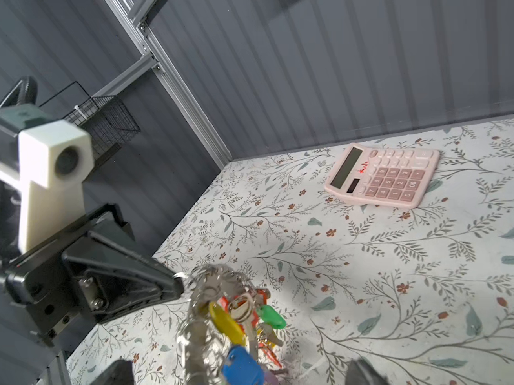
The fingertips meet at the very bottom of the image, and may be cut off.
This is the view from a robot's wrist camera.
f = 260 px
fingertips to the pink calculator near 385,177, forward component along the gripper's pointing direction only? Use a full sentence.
Along the gripper's pointing direction, the pink calculator near 385,177 lies ahead of the fingertips by 13.7 in.

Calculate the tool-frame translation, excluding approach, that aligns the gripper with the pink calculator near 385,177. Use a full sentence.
The in-plane displacement from the gripper axis to the pink calculator near 385,177 amounts to 9.5 in to the right and 1.7 in down.

